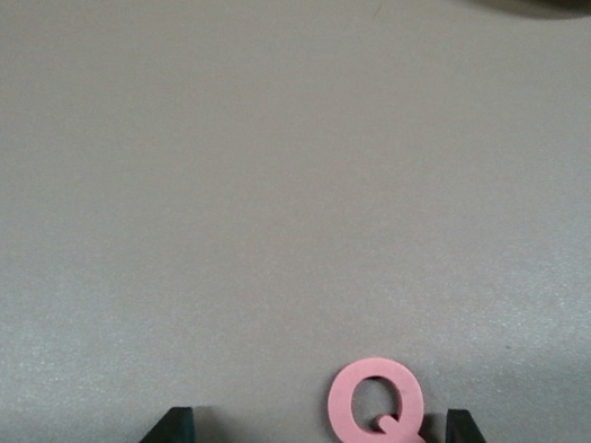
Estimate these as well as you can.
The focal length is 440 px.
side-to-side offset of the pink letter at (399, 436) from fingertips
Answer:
About 2.7cm to the right.
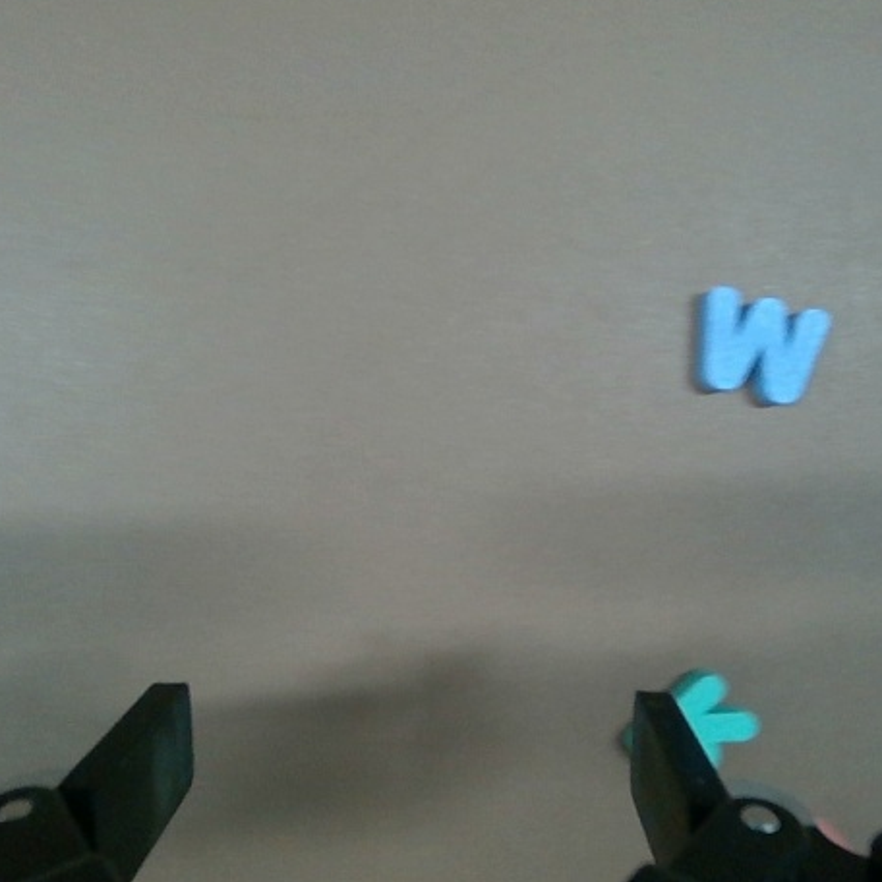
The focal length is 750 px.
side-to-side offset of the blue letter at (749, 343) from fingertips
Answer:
About 9.8cm to the right.
